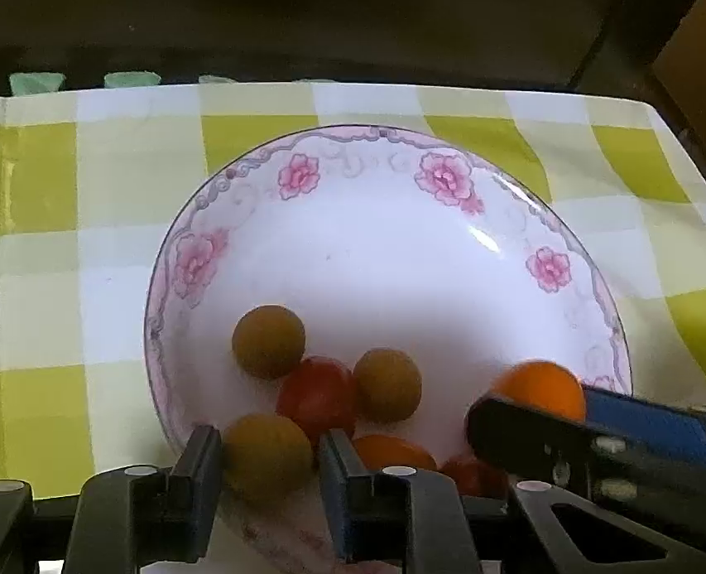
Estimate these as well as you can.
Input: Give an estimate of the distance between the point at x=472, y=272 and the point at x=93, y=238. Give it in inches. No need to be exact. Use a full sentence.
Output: The distance separating the point at x=472, y=272 and the point at x=93, y=238 is roughly 6in.
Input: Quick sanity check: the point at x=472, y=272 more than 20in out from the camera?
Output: No
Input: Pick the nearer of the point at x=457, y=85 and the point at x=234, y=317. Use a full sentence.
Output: Of the point at x=457, y=85 and the point at x=234, y=317, the one in front from the camera's view is the point at x=234, y=317.
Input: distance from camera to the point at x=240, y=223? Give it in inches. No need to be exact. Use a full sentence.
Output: The scene depth at the point at x=240, y=223 is 9in.
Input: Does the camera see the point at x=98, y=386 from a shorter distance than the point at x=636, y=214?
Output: Yes
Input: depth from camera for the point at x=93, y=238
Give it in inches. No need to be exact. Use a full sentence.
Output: The point at x=93, y=238 has a depth from the camera of 9in.
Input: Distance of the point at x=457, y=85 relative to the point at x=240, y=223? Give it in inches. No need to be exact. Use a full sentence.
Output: Measured point to point, the point at x=240, y=223 and the point at x=457, y=85 are 7in apart.
